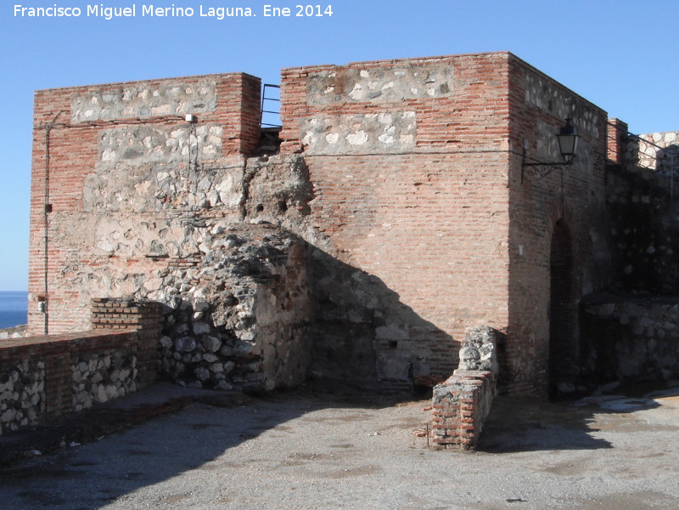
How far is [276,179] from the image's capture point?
12.3m

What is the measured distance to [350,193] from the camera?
12.0 m

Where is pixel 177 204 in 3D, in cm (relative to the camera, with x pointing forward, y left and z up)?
(1282, 241, 75)

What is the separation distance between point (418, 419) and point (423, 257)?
2.75 metres

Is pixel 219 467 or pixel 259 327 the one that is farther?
pixel 259 327

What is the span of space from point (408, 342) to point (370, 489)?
5381 millimetres

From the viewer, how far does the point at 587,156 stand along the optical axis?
1428 centimetres

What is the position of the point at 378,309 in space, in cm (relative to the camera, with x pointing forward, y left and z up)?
(1188, -54, -76)

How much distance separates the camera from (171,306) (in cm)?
1047

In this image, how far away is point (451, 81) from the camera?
38.3 feet

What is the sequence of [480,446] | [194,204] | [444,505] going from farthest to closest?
[194,204]
[480,446]
[444,505]

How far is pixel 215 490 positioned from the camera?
6.33 m

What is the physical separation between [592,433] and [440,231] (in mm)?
3564

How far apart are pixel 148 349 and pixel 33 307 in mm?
4477

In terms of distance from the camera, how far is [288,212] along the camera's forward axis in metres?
12.3

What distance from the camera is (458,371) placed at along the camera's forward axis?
998 cm

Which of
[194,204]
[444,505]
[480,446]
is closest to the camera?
[444,505]

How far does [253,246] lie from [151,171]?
8.73ft

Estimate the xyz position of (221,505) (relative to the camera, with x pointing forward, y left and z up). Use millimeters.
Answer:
(5984, 817, -1738)

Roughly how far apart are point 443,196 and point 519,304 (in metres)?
1.80

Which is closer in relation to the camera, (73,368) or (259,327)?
(73,368)

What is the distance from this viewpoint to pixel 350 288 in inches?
474

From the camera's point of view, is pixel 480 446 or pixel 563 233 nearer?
pixel 480 446
